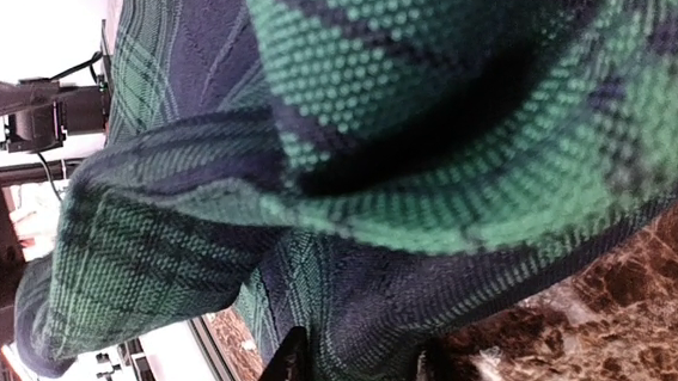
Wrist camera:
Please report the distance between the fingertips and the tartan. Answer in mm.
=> 71 mm
